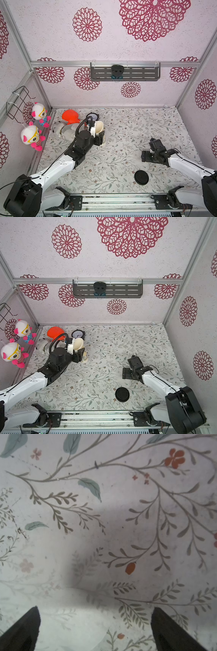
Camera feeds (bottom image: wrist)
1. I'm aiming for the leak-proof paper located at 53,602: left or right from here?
left
